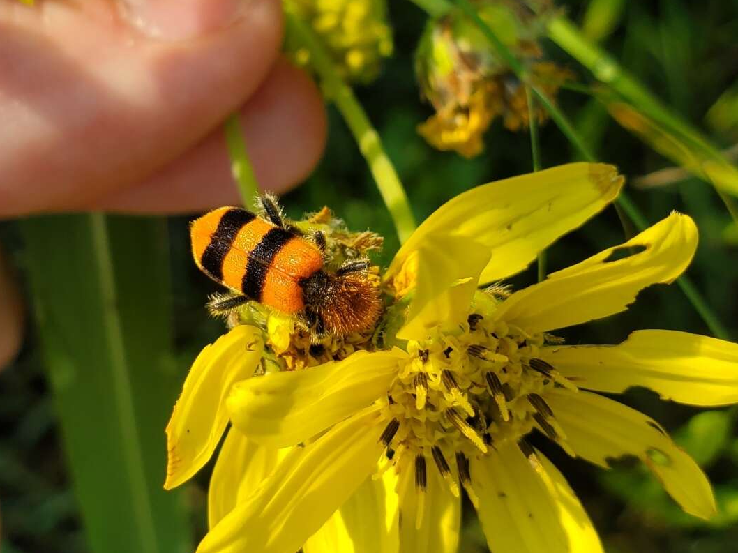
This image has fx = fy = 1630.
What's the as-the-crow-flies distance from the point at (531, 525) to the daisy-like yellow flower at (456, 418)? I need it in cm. 1.1
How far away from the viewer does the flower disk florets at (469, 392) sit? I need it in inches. 4.8
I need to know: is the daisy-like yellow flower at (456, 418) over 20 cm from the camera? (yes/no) No.
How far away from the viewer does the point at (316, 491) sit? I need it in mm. 117
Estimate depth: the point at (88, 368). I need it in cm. 16.5
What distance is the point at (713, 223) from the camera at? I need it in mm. 185
